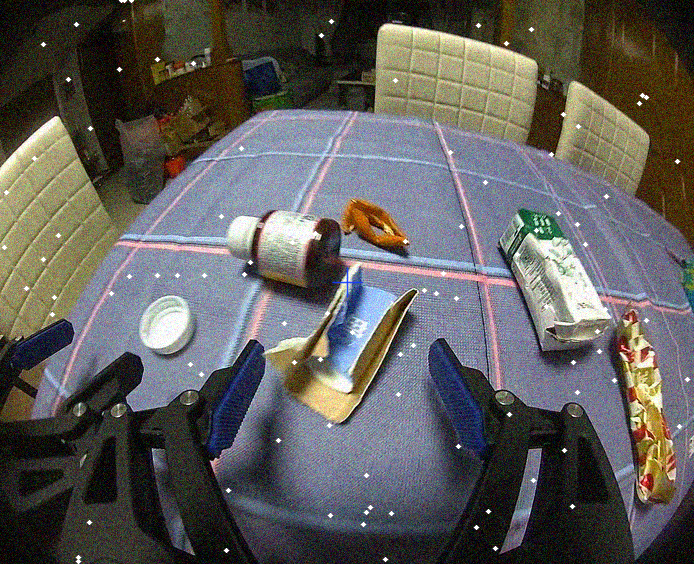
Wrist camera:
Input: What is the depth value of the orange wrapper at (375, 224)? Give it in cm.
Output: roughly 20.9 cm
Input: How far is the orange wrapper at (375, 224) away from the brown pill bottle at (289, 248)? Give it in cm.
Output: roughly 8.8 cm
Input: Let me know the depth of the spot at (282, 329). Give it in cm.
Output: roughly 15.6 cm
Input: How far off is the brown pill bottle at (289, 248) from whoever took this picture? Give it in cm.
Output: roughly 14.6 cm
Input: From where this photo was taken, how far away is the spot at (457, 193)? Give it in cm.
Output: roughly 25.4 cm
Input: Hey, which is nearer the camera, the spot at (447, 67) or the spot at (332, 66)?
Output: the spot at (447, 67)
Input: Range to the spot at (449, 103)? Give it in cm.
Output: roughly 49.3 cm
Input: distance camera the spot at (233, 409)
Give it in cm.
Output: roughly 7.8 cm
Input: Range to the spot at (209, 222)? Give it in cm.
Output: roughly 22.2 cm
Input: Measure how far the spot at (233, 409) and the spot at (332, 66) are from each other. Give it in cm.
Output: roughly 557.3 cm
